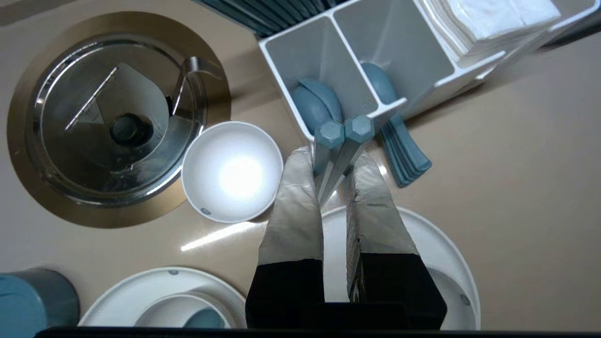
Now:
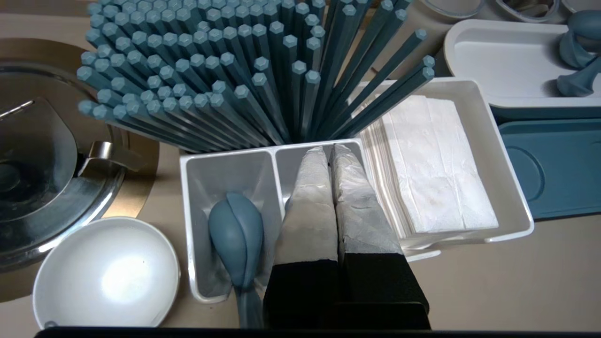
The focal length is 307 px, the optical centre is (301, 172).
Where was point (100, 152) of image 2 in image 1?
[191, 66]
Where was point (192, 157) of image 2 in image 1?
[267, 40]
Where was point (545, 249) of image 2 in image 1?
out of view
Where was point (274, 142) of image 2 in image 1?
[329, 5]
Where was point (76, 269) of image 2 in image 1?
[204, 174]
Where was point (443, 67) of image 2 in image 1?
out of view
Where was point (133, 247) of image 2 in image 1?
[238, 149]
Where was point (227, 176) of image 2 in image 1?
[296, 54]
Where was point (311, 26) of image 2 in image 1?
out of view
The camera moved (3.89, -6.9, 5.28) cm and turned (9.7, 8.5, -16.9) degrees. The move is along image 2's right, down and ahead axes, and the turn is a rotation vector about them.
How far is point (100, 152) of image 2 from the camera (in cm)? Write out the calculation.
Match in image 1: (191, 66)
Lens distortion: small
With the camera's turn undone = (191, 66) rotated by (-9.7, -8.5, 16.9) degrees = (174, 83)
Shift in x = 174 - 100 = 74 px
Pixels from centre = 174 - 301 = -127 px
Depth = (focal length · move right - pixels from centre · move ahead) / shift = (307 · 3.89 - (-127) · 5.28) / 74 = (1194.23 - (-670.56)) / 74 = 1864.79 / 74 = 25.2 cm
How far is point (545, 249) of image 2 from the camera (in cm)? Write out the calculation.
Match in image 1: out of view, so can't triangulate
Estimated depth ≈ 42.9 cm
